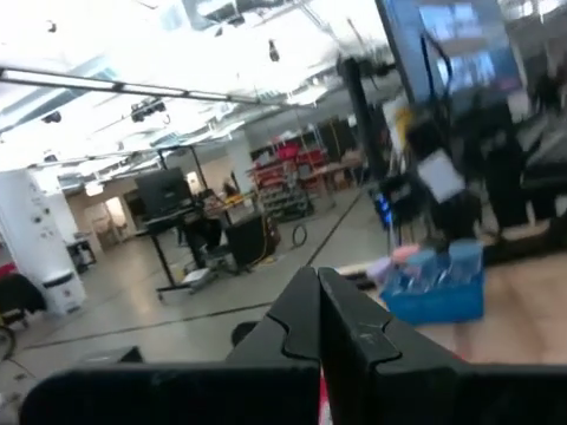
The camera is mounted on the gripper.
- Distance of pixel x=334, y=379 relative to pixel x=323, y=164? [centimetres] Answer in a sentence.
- The vector from pixel x=323, y=164 to pixel x=334, y=379 has a length of 556.1 cm.
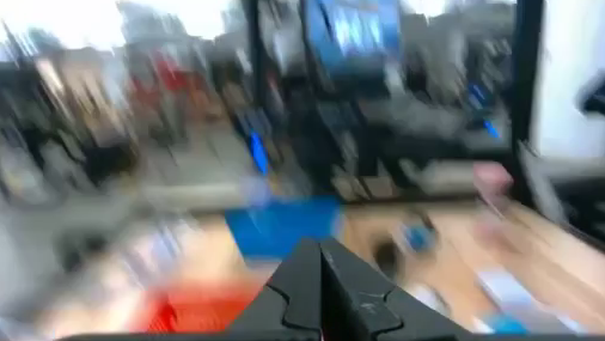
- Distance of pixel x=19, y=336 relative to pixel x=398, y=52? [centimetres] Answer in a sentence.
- The vector from pixel x=398, y=52 to pixel x=19, y=336 has a length of 108.9 cm.
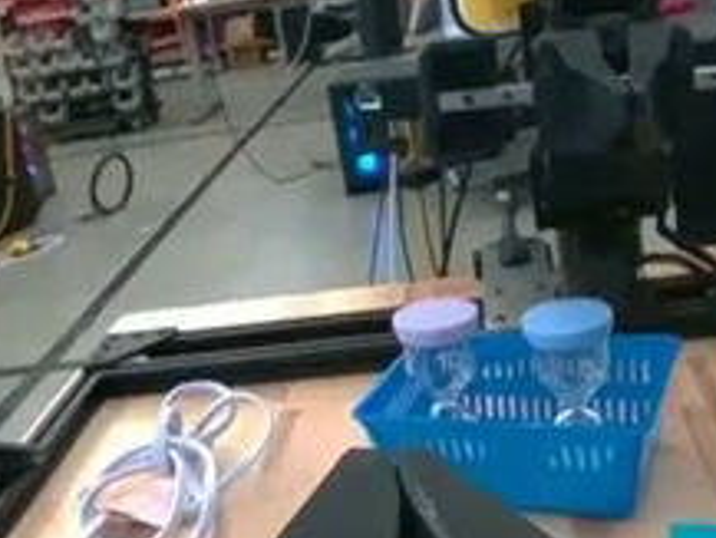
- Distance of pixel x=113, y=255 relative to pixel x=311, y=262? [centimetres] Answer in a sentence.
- The vector from pixel x=311, y=262 to pixel x=113, y=255 has a length of 90.5 cm.
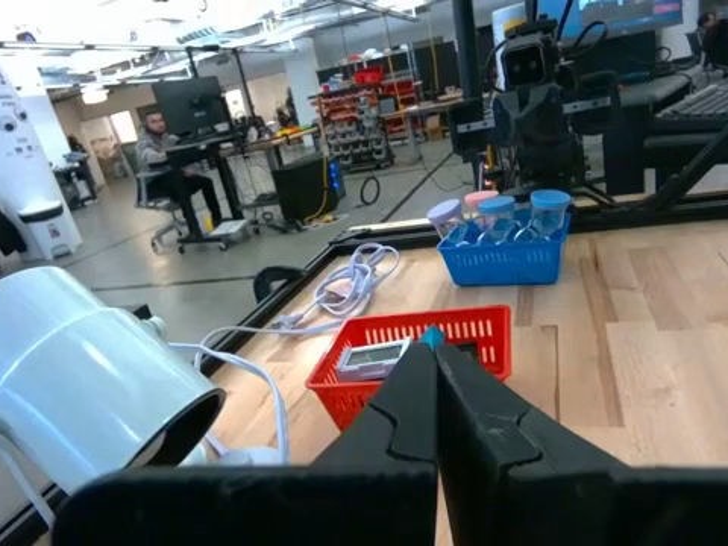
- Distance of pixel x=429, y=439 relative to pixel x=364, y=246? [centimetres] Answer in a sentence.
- The vector from pixel x=364, y=246 to pixel x=429, y=439 has a length of 70.5 cm.
